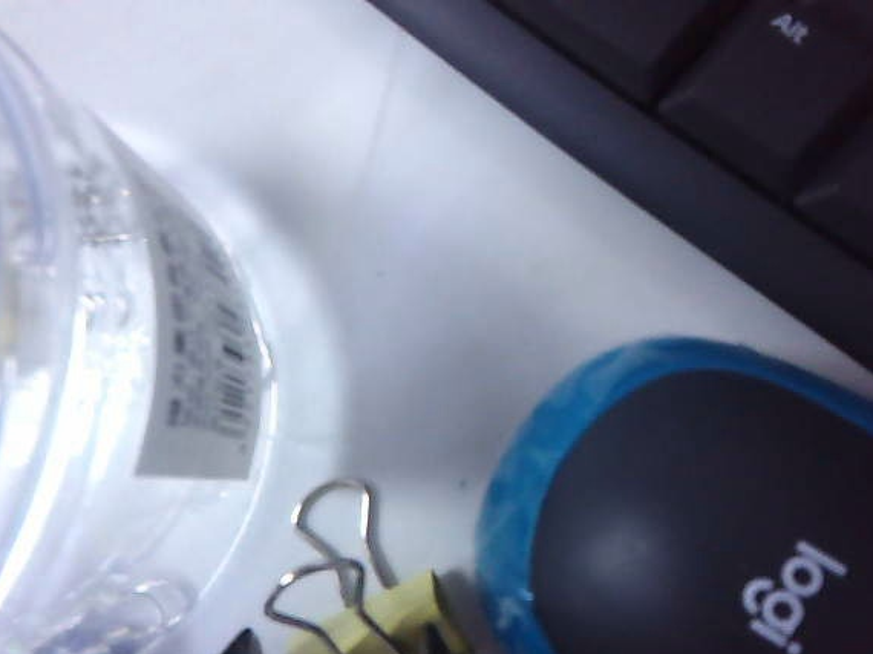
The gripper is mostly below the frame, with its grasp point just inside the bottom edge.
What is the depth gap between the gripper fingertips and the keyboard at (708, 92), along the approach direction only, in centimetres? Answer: 4.7 centimeters
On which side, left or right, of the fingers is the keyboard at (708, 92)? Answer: Right
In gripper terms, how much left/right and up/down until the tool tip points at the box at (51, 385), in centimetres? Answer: Left: 2.5 centimeters and up: 4.5 centimeters
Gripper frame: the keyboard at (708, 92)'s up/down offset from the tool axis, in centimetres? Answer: Up: 6.2 centimeters
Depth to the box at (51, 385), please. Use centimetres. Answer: 6.7 centimeters
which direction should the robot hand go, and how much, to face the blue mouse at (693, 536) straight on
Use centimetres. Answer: Right: 4.1 centimeters and up: 2.4 centimeters
